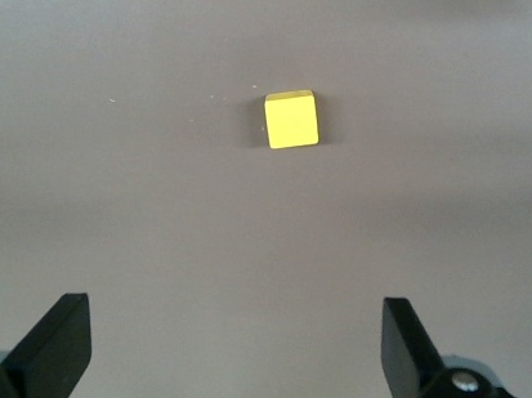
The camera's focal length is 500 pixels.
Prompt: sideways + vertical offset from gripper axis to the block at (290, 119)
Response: Right by 1.2 in / up by 1.2 in

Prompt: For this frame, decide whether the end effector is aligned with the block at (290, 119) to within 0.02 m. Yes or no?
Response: No

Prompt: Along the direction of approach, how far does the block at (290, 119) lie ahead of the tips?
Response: 12.6 in

